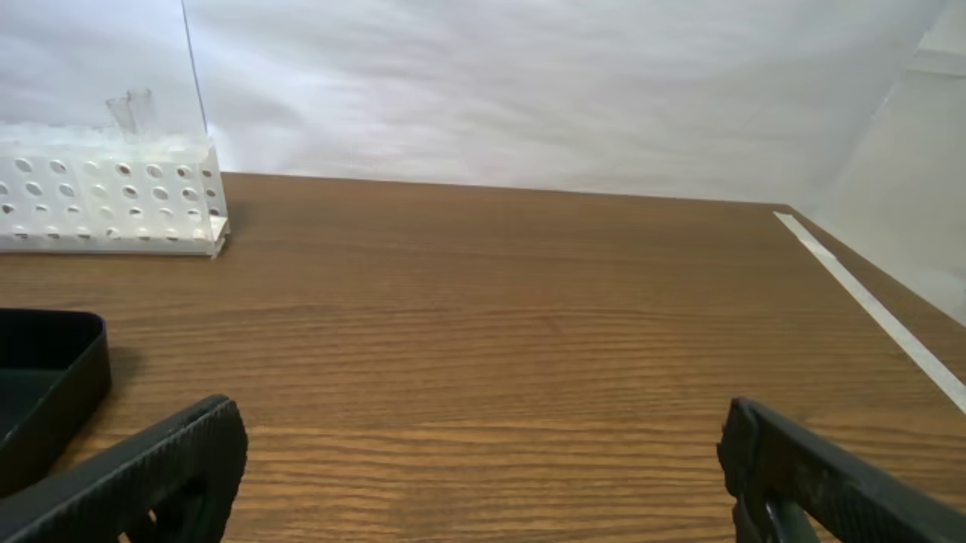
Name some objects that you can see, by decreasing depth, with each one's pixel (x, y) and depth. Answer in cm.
white perforated rack: [65, 192]; 39.0 cm
black plastic bin: [55, 371]; 30.6 cm

